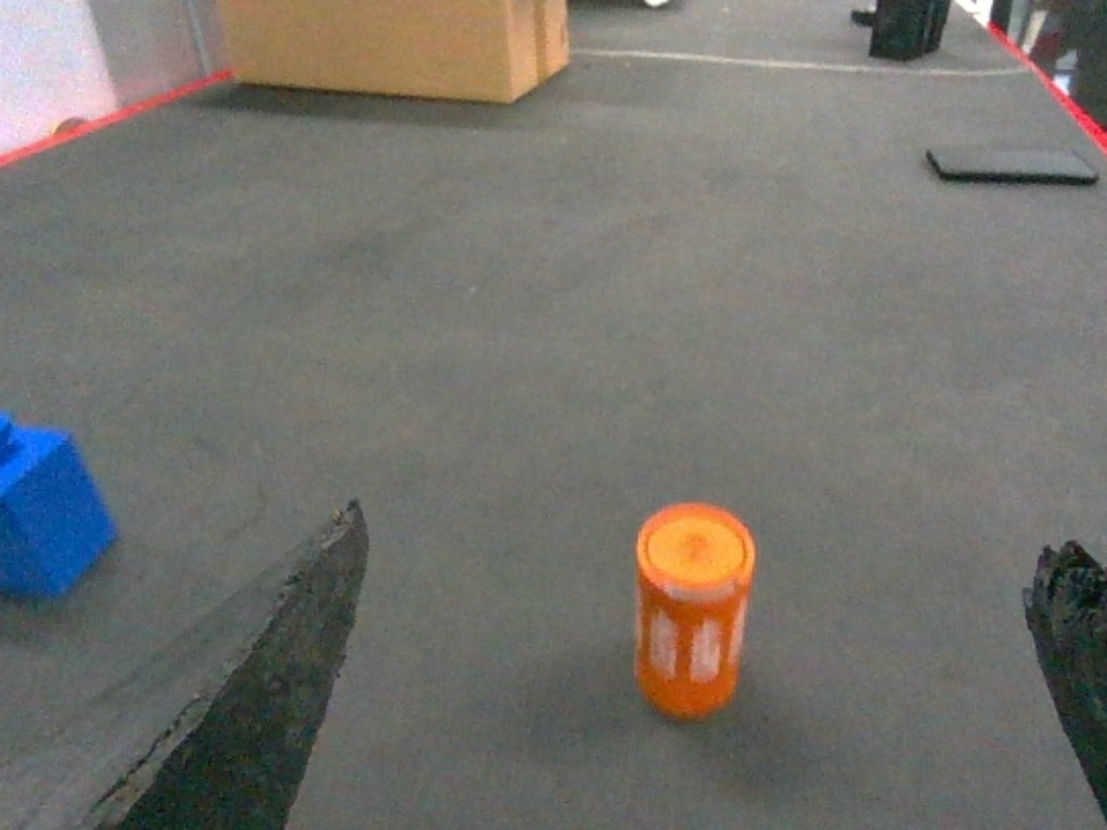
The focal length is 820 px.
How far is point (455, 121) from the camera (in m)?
1.088
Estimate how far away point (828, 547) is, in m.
0.429
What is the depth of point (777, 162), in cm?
95.9
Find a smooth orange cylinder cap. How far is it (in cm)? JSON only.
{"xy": [694, 610], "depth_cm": 30.5}
